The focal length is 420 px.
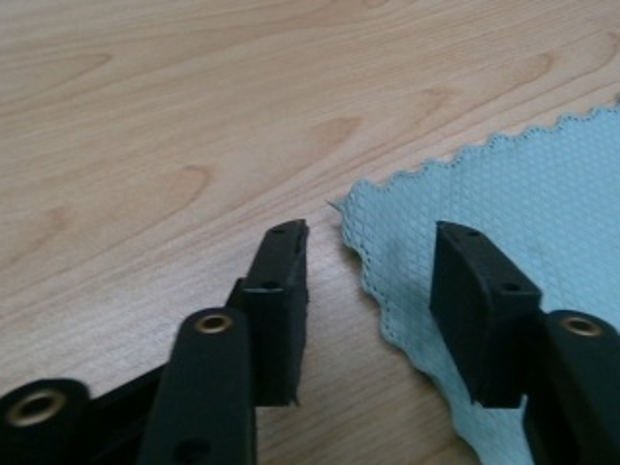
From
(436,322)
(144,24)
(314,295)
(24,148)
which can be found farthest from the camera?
(144,24)

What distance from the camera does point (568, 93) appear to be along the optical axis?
0.147 meters

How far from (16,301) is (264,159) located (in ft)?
0.252

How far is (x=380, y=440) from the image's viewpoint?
0.095 meters

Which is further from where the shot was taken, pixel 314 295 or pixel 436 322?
pixel 314 295

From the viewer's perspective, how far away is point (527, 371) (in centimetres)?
6.8

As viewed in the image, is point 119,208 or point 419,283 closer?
point 419,283

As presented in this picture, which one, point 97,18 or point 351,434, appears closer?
point 351,434

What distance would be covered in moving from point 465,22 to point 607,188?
0.086 metres

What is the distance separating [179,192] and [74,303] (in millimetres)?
41

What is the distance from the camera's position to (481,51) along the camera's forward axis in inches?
6.18

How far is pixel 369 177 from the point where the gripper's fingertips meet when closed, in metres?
0.030

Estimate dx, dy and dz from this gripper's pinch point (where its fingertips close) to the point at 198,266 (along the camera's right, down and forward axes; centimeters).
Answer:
(-4.5, 0.2, 0.3)

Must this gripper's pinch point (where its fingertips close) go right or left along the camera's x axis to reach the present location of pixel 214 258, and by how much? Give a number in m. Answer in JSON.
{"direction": "left", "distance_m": 0.041}

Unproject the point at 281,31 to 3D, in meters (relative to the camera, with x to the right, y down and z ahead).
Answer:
(-0.011, -0.077, 0.162)

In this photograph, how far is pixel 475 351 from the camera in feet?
0.235

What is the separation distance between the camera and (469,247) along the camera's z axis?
8.1cm

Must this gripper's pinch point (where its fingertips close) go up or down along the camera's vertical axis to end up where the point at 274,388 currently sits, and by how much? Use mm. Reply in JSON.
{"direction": "down", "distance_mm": 21}

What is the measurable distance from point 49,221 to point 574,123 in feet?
0.556

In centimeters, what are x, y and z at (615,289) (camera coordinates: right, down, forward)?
(7.3, 1.4, 9.6)

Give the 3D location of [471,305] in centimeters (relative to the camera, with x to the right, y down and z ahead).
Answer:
(2.9, 1.3, 7.3)

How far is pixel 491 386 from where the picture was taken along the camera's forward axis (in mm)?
71

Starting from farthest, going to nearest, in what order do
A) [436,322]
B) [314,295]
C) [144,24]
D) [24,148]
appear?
[144,24] > [24,148] > [314,295] > [436,322]

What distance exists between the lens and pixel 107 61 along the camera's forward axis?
154 millimetres

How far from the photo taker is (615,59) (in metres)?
0.156

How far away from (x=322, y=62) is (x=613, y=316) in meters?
0.121

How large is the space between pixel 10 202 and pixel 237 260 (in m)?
0.070
